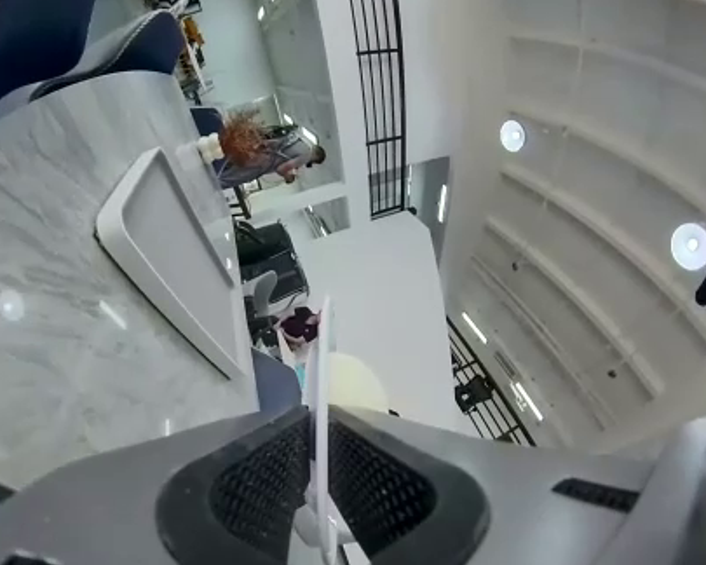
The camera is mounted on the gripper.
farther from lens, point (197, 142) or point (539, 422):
point (539, 422)
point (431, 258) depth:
423 cm
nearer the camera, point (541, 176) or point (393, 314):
point (393, 314)
